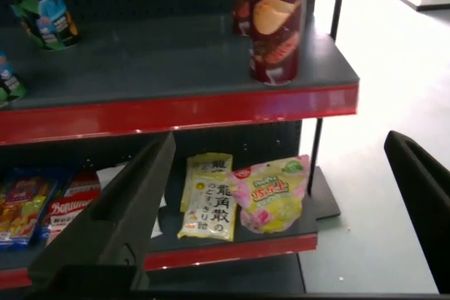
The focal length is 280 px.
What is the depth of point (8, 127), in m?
0.331
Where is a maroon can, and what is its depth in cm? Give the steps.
Location: (276, 32)
Endpoints: (252, 42), (300, 42)
Size in the image = 300 - 252 = 48 px
Physical size ≈ 5.6 cm
Distance = focal length · physical size / size in the image = 280 · 5.6 / 48 = 32.7 cm
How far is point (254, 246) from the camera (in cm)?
65.7
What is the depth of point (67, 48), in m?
0.453
